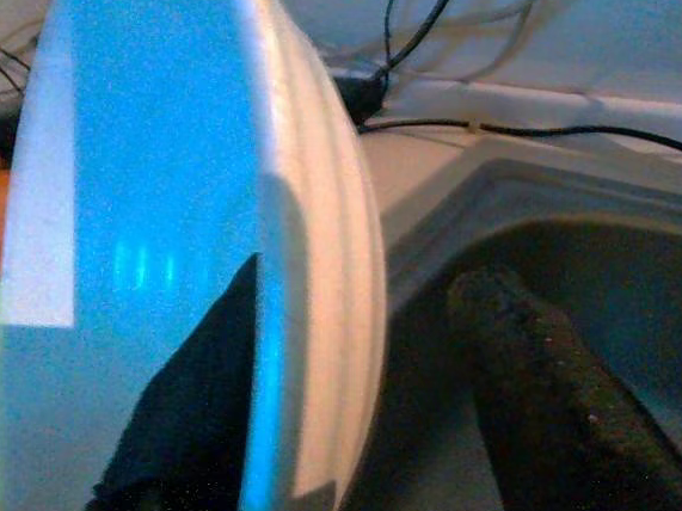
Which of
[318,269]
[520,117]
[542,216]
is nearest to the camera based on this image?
[318,269]

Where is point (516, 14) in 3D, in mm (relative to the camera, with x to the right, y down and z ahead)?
(140, -192, 375)

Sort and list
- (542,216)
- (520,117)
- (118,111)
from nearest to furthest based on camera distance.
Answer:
(118,111)
(542,216)
(520,117)

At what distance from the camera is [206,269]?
0.169m

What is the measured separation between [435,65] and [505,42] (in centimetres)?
7.1

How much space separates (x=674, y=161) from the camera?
1.176 feet

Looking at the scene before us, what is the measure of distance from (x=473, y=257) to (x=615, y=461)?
10.80 inches

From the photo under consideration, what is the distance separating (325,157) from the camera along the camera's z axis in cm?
6.4

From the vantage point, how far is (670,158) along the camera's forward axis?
1.181 ft

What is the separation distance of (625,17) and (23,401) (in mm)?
416

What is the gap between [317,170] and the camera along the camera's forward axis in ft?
0.201

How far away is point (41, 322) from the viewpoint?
175 millimetres

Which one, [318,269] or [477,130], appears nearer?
[318,269]

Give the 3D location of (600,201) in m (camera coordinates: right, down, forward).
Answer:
(0.186, -0.039, 0.341)

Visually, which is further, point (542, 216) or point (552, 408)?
point (542, 216)

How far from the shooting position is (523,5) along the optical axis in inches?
14.46

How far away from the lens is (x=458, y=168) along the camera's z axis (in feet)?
1.299

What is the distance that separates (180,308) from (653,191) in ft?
1.088

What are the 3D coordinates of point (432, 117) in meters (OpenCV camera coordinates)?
(0.090, -0.136, 0.466)

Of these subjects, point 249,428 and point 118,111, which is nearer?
point 249,428

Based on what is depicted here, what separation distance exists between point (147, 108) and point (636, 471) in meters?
0.156

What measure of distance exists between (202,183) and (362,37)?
37.2 cm

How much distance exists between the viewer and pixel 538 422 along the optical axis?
6.8cm
